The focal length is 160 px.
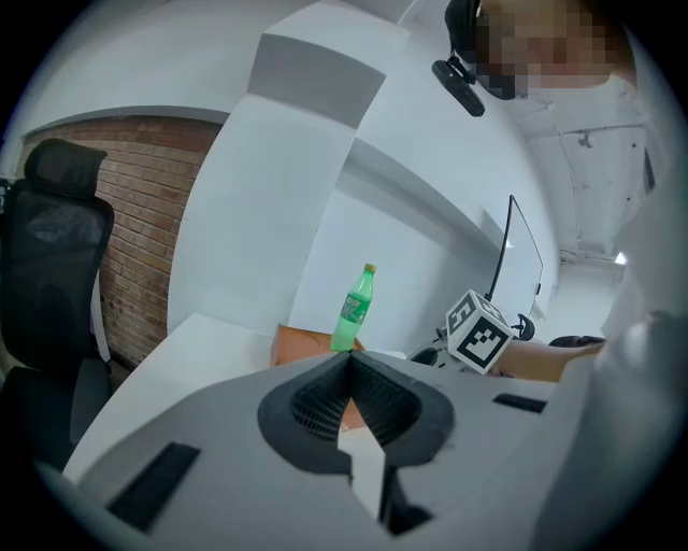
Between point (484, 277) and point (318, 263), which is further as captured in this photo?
point (484, 277)

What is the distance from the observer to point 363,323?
0.79m

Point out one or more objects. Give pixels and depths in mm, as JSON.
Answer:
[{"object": "box", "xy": [301, 345], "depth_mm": 361}]

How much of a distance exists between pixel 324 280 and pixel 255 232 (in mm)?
350

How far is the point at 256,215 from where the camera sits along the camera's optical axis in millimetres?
406

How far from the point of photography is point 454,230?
2.836 ft

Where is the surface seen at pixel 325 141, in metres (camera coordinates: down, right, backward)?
(-0.405, -0.064, -0.418)

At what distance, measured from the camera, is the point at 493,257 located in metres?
1.01

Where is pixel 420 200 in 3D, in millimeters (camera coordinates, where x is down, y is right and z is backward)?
(-372, 386, -754)

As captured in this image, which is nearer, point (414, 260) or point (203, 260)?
point (203, 260)

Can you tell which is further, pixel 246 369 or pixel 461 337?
pixel 246 369

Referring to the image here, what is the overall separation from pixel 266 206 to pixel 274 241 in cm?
10.4

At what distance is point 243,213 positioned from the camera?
39.4 centimetres

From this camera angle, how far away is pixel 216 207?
0.37 m

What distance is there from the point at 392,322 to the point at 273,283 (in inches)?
25.90

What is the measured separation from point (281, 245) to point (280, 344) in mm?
264

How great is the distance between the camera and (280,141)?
381 millimetres

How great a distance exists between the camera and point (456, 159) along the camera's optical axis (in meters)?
0.62
